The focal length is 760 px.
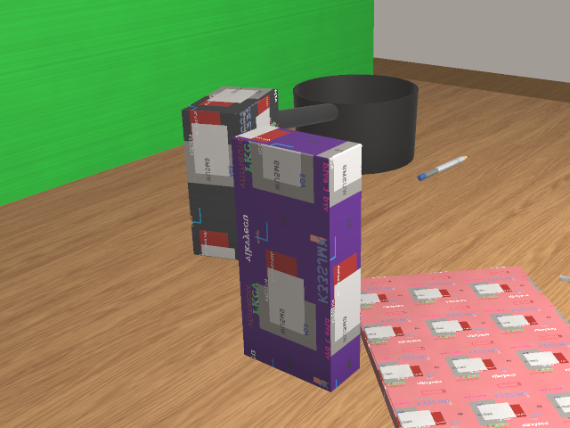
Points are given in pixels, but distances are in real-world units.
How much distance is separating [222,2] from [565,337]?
794mm

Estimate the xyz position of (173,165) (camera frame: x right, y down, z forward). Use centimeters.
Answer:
(-15.5, -6.7, 105.1)

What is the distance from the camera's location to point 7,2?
0.92 m

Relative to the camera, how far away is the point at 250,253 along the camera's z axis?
1.865ft

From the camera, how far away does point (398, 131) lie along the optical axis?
98.8 cm

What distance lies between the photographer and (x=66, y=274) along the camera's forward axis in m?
0.76

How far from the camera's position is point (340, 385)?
1.873 feet

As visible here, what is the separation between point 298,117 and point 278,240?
0.34m

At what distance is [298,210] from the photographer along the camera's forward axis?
523 millimetres

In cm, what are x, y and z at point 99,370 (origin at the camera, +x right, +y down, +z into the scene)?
(-14.6, 12.3, 60.0)

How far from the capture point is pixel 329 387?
56.2 centimetres

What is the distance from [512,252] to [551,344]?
0.614 feet

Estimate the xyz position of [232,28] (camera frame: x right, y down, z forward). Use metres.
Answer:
(-0.084, -0.298, 1.219)

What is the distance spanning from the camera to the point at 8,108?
0.95 metres

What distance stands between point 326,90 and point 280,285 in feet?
1.97

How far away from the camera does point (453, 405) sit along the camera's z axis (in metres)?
0.53
